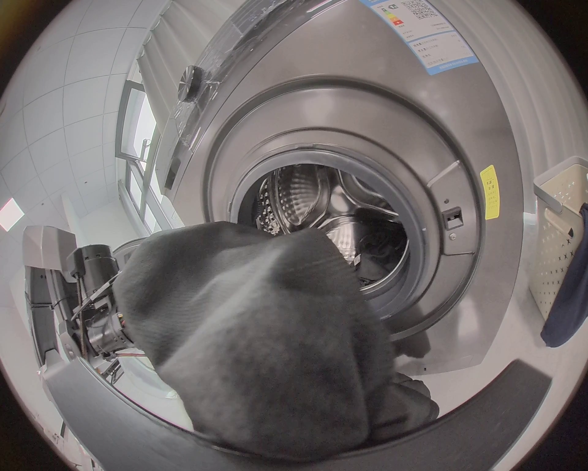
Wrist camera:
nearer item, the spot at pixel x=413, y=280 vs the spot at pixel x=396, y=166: The spot at pixel x=396, y=166.
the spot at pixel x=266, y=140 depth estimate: 18 cm.
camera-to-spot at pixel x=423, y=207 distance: 14 cm.
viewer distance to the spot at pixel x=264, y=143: 18 cm.
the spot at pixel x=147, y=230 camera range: 245 cm.
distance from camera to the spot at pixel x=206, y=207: 29 cm.
